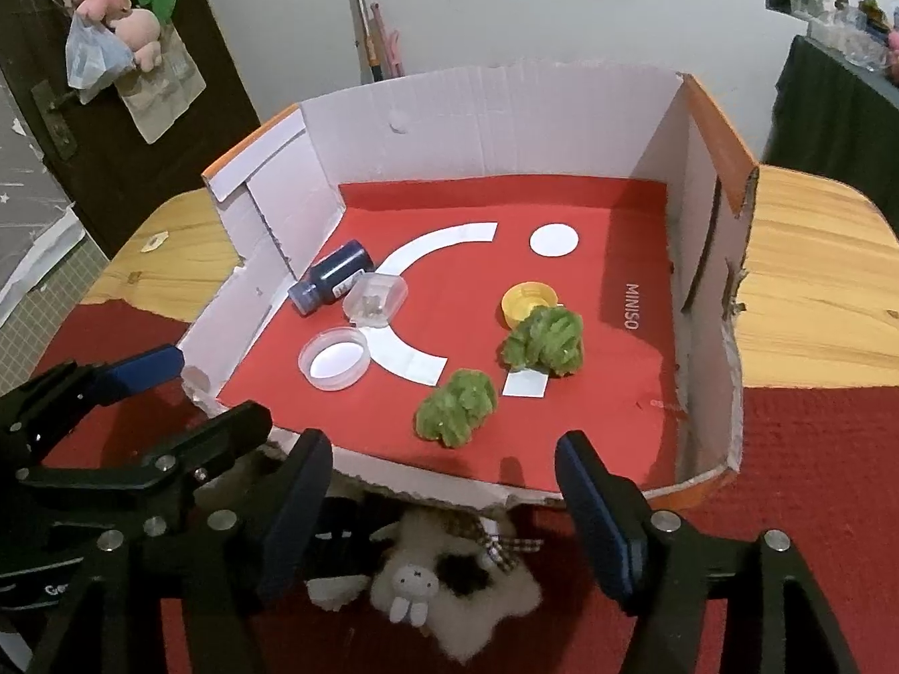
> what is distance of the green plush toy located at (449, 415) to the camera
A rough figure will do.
Somewhere near 17 cm.
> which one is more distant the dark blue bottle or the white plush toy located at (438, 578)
The dark blue bottle is farther.
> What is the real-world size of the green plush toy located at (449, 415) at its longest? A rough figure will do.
Estimated 4 cm.
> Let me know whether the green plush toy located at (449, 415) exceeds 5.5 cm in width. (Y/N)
N
